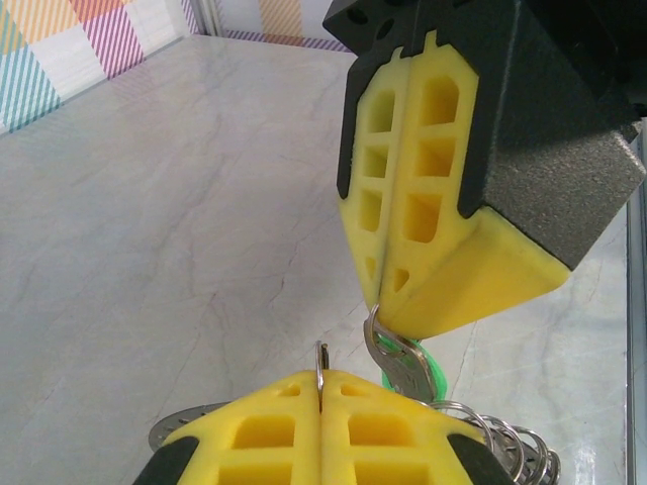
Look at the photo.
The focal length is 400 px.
### Along the line the hand is pointing, how far ahead of the fingertips does the key at pixel (402, 366) lie? Use cm. Round it.
1

### Does the extended centerline of the gripper come within 1 cm of the key at pixel (402, 366)? Yes or no?
No

